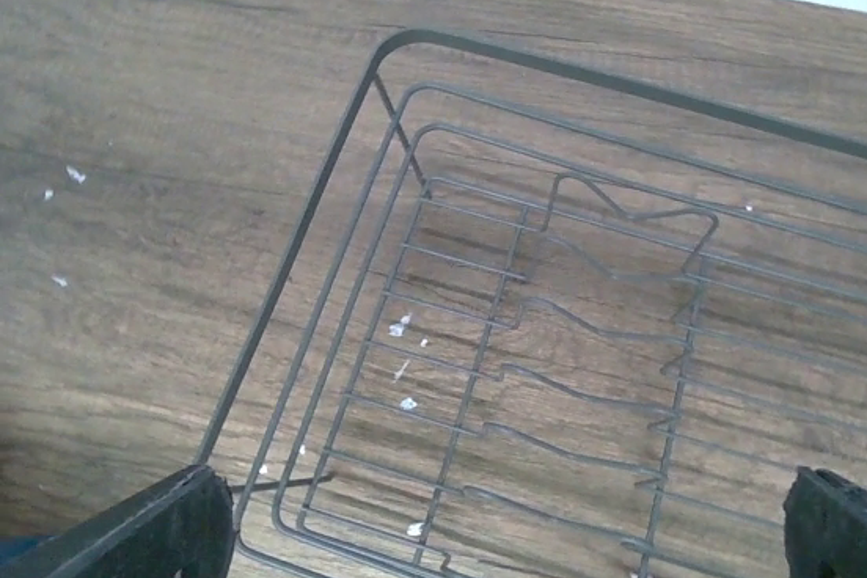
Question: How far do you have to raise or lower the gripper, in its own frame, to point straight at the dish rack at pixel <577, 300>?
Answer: 3.6 in down.

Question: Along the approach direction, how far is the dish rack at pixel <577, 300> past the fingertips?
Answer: Approx. 10.0 in.

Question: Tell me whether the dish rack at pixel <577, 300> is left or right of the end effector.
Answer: Right.

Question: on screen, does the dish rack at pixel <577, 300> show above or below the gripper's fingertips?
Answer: Above.

